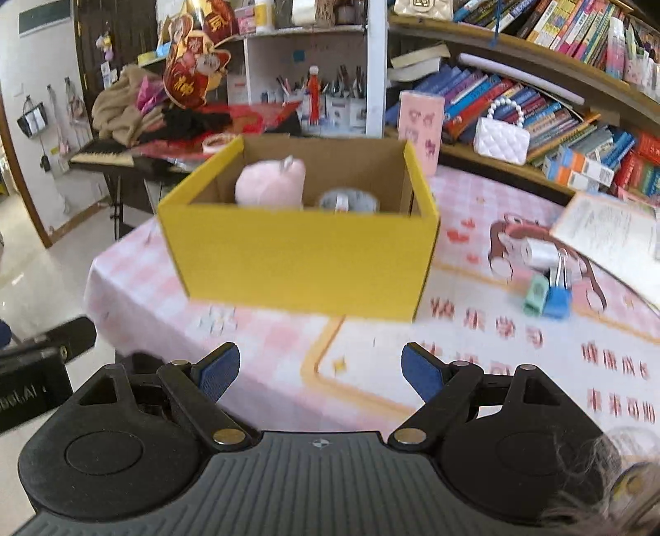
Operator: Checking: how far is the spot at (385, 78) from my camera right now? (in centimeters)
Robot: roughly 56.0 centimeters
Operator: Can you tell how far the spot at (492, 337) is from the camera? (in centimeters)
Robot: roughly 27.1 centimeters
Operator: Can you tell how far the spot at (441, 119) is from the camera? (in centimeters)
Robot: roughly 48.9 centimeters
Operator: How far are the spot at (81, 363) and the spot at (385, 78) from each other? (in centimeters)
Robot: roughly 151.4 centimeters
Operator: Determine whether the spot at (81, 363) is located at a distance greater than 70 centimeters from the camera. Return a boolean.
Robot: true
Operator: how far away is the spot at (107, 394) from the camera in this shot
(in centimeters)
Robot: roughly 7.0 centimeters
